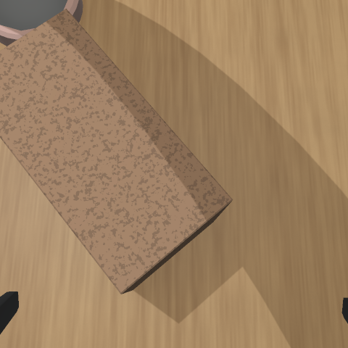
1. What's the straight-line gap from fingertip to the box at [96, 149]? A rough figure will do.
The straight-line distance between the gripper tips and the box is 0.13 m.
